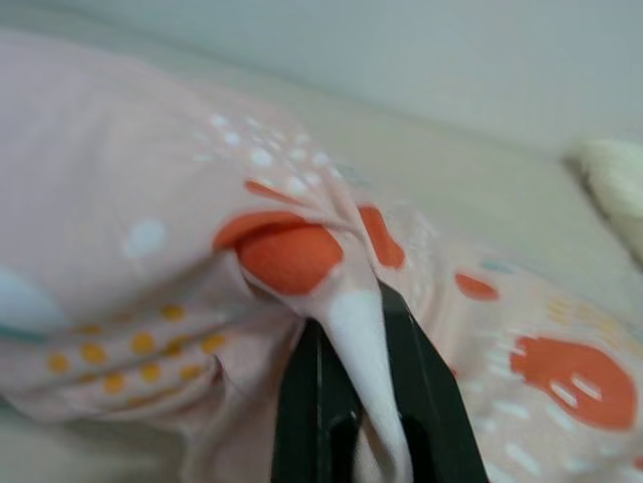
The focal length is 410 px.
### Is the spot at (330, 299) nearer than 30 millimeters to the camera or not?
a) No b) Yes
a

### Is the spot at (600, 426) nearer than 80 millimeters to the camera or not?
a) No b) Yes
a

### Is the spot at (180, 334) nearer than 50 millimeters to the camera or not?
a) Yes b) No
b

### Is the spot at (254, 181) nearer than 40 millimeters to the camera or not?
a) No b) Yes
a

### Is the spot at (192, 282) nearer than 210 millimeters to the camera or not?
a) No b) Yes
b

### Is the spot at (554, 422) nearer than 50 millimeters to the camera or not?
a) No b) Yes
a

